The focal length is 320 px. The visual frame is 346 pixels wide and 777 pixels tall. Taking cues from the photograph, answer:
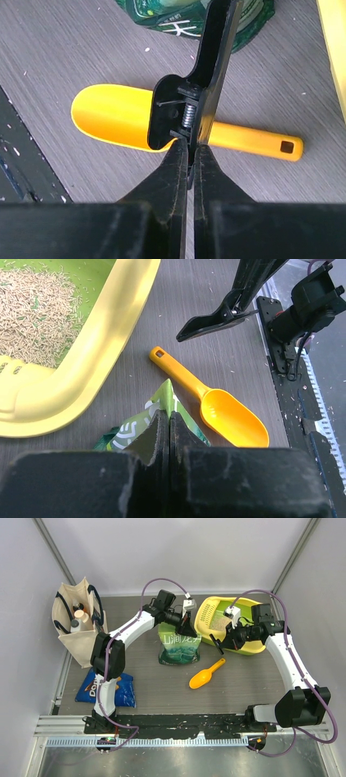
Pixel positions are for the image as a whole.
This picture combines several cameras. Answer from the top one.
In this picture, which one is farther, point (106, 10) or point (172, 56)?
point (106, 10)

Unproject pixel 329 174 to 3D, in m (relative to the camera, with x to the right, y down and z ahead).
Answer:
(0.149, 0.043, 0.299)

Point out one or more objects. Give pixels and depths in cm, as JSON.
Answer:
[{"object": "black spring clip", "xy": [201, 86], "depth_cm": 13.9}]

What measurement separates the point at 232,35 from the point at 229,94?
0.643 feet

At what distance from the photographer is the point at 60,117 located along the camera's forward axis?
1.332 feet

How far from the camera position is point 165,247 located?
0.052 meters

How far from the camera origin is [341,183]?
0.972 feet

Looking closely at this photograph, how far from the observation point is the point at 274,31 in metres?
0.307

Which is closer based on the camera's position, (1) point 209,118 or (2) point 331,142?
(1) point 209,118

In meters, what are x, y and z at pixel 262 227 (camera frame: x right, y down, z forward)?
(0.009, 0.010, 0.033)

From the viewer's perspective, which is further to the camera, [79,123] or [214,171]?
[79,123]

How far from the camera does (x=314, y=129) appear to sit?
0.301 metres

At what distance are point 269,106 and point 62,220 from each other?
301 mm

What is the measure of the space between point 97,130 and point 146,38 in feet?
0.382

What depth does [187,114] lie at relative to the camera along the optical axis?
142 millimetres

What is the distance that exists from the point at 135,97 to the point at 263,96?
129 mm

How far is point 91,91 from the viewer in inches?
13.08

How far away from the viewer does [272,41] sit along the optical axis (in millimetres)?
308
